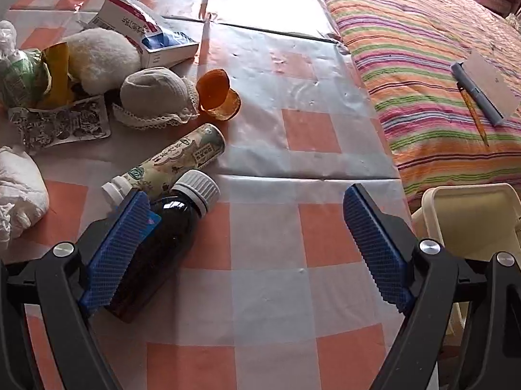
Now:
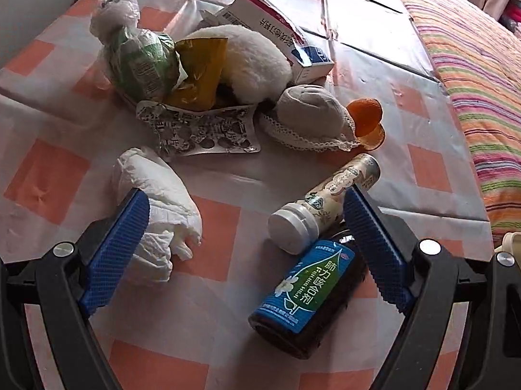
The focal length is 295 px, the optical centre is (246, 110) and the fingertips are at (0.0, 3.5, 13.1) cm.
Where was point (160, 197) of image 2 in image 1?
[10, 179]
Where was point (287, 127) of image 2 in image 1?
[127, 110]
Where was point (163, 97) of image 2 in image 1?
[31, 103]
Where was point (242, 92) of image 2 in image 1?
[87, 86]
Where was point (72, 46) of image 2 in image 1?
out of view
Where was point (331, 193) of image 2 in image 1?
[154, 163]
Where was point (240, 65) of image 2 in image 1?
[86, 63]
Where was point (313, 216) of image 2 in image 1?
[131, 185]
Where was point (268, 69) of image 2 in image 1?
[109, 61]
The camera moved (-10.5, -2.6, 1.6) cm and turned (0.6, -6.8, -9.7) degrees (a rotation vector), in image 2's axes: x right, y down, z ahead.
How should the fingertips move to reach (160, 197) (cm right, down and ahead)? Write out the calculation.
In image 1: (10, 179)
Lens distortion: too large to triangulate
Depth ≈ 15.6 cm
Right of the camera ≈ -4.8 cm
Down from the camera ≈ 4.9 cm
From the fingertips = (right, down, depth) − fingertips = (-4.8, 4.9, 15.6) − (0.0, 3.5, 13.1) = (-4.8, 1.4, 2.5) cm
Would closing now pinch that exact spot? no
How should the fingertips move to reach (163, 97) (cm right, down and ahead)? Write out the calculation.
In image 1: (31, 103)
Lens distortion: too large to triangulate
Depth ≈ 22.6 cm
Right of the camera ≈ -6.6 cm
Down from the camera ≈ -1.0 cm
From the fingertips = (right, down, depth) − fingertips = (-6.6, -1.0, 22.6) − (0.0, 3.5, 13.1) = (-6.6, -4.5, 9.5) cm
Would closing now pinch that exact spot? no
